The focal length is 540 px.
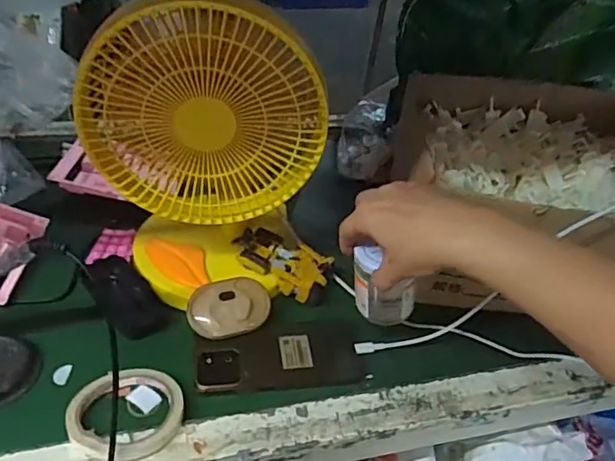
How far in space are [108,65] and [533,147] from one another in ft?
1.697

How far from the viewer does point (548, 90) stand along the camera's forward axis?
2.316 ft

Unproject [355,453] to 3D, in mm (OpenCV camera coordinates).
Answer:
(44, 205, 496)

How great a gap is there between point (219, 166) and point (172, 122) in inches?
2.37

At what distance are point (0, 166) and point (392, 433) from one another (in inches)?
23.09

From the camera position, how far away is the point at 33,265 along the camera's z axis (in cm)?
62.4

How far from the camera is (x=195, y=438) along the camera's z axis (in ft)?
1.559

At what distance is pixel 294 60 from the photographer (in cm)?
44.2

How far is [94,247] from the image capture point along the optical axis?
0.646 m

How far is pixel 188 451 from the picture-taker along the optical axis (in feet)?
1.524

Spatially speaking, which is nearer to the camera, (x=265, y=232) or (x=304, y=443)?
(x=304, y=443)

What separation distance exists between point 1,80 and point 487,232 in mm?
786

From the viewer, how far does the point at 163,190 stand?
516 millimetres

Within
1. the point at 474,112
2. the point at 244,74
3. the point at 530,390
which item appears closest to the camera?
the point at 244,74

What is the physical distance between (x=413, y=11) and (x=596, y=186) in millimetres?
352

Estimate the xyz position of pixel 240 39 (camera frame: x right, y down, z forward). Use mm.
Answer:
(-53, -151, 426)

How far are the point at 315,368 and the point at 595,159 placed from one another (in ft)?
1.399

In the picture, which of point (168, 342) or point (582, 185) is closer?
point (168, 342)

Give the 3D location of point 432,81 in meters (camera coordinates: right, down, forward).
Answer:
(0.166, -0.198, 0.714)

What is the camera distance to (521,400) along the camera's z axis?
1.775 feet

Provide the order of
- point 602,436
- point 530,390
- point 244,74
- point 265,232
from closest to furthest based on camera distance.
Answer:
point 244,74 < point 530,390 < point 265,232 < point 602,436

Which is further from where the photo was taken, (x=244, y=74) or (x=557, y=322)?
(x=244, y=74)

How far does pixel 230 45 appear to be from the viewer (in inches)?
16.91
